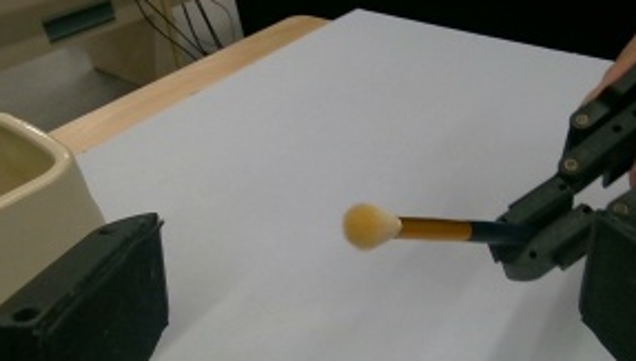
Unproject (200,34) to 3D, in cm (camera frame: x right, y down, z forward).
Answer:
(-45.3, -56.3, 189.2)

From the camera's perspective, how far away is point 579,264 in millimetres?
273

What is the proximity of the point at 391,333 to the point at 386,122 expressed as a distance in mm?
211

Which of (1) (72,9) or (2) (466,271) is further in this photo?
(1) (72,9)

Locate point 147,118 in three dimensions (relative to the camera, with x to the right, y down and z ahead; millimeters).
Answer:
(-169, -61, 482)

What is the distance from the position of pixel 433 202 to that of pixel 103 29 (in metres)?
1.425

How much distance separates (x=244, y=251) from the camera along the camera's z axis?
299mm

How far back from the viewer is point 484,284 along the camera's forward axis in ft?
0.877

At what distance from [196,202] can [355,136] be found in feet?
0.460

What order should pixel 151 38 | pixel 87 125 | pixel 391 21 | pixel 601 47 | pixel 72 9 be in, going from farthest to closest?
pixel 151 38, pixel 72 9, pixel 601 47, pixel 391 21, pixel 87 125

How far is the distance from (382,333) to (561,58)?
0.390 metres

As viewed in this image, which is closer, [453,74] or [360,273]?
[360,273]

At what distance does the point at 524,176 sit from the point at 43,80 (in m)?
2.084

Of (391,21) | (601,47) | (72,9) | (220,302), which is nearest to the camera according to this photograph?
(220,302)

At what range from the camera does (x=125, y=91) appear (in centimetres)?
184.4

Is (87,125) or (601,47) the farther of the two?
(601,47)

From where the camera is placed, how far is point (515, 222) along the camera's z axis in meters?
0.192

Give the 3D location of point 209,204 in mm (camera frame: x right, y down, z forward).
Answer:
(-76, 17, 337)

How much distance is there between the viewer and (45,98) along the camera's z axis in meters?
1.842

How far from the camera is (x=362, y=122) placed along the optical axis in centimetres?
41.4

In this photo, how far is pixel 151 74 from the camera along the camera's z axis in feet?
5.869

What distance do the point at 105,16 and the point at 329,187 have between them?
53.80 inches

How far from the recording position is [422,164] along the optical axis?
0.361 meters
